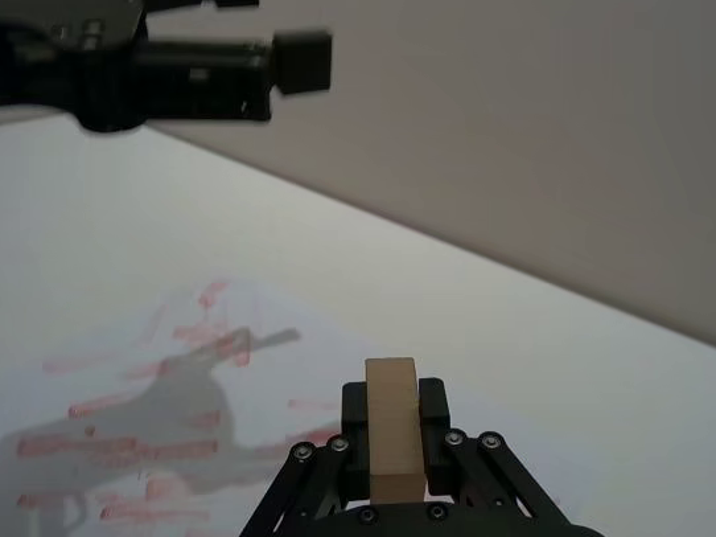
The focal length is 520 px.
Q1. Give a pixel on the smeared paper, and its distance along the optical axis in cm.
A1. (144, 408), 28 cm

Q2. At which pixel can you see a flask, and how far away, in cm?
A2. can't see any flask

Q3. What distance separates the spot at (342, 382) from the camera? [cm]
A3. 30 cm

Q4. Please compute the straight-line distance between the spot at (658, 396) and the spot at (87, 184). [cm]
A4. 52 cm

